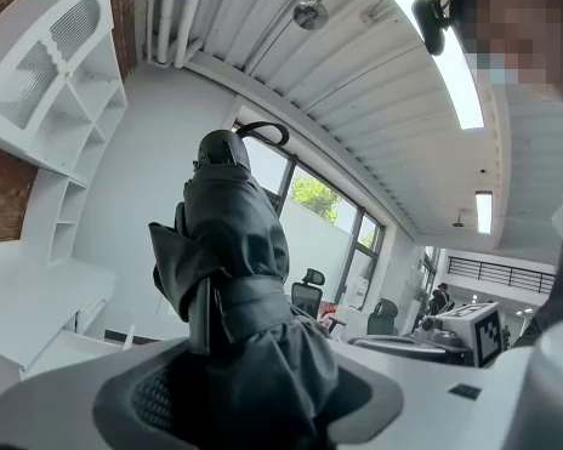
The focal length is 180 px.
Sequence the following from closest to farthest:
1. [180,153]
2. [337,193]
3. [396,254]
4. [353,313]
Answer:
[180,153], [353,313], [337,193], [396,254]

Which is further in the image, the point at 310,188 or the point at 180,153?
the point at 310,188

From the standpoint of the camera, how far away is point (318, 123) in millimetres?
2165

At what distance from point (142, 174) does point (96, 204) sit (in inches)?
17.38

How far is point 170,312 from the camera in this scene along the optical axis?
131.2 centimetres

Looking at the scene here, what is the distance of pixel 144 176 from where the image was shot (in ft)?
4.022

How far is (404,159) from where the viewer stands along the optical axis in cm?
221.4

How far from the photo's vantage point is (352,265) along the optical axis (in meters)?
3.302

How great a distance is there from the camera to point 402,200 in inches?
126.83

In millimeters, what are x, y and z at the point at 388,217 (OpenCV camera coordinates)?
(2079, -183, 3403)

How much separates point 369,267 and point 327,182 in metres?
2.099

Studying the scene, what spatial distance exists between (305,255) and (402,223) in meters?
2.472

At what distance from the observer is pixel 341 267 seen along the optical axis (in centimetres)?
310.1

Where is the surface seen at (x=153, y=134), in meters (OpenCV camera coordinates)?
(-1.028, -0.808, 1.255)

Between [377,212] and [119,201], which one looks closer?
[119,201]

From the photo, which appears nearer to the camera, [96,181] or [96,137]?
[96,137]

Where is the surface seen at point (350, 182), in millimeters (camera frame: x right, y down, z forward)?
(1006, -632, 2677)

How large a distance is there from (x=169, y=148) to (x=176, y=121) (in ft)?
0.872

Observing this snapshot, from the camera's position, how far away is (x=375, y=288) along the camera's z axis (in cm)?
345.9

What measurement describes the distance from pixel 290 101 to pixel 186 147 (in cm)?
126.6

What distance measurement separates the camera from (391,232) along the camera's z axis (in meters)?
3.681

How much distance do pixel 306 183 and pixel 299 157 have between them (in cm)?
38.1

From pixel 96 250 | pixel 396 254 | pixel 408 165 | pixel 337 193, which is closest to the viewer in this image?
pixel 96 250
